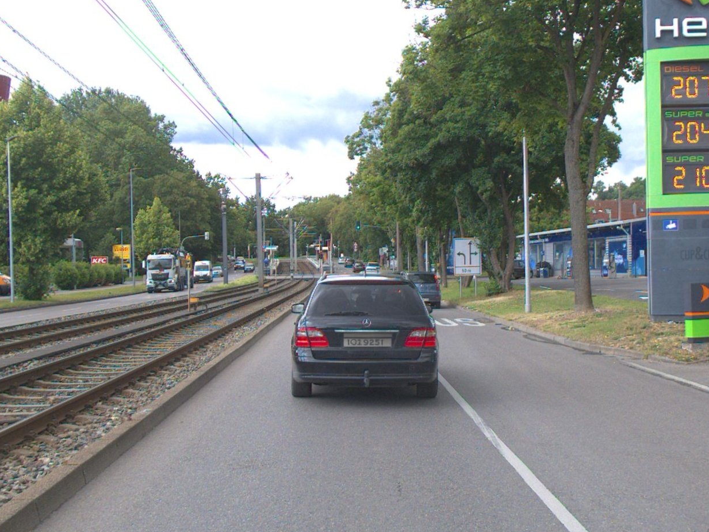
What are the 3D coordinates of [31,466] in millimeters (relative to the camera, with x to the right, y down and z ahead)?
(-2409, 1425, 6933)

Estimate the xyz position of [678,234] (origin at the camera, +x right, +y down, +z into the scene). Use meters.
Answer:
(6.67, -0.62, 19.03)

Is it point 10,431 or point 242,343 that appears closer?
point 10,431

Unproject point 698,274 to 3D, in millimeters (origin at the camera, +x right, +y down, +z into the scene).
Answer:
(7059, 161, 18946)

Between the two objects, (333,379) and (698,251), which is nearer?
(333,379)

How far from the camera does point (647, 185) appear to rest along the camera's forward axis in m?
19.4

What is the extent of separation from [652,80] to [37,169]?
40111 mm

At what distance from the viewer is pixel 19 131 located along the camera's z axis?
5136 cm

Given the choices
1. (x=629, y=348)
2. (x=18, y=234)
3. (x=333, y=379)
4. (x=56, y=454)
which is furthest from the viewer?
(x=18, y=234)

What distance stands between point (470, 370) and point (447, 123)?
78.6ft

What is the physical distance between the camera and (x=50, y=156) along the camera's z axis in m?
51.4

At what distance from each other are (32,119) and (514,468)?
162 feet

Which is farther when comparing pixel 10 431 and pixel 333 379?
pixel 333 379

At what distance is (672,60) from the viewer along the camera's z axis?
19.1 m

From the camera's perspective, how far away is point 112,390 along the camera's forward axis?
11157 mm

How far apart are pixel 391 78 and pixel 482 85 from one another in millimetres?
2659

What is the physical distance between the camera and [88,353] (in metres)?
17.7

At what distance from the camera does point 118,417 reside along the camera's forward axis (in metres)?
9.20

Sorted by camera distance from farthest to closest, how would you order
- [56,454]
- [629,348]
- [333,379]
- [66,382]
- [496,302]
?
[496,302] > [629,348] > [66,382] > [333,379] > [56,454]

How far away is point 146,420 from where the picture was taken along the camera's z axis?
8.79 meters

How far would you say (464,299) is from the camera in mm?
40328

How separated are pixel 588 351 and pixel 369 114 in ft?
198

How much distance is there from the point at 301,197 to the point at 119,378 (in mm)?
47321
